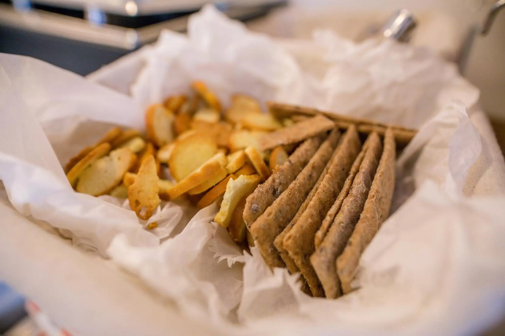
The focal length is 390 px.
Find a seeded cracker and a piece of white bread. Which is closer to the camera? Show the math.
Seeded cracker: pixel (319, 209), depth ≈ 21.0 cm
Piece of white bread: pixel (145, 190), depth ≈ 25.1 cm
Depths: 21.0 < 25.1
Answer: seeded cracker
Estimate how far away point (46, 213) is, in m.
0.210
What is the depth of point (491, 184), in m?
0.216
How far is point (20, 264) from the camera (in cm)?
18.2
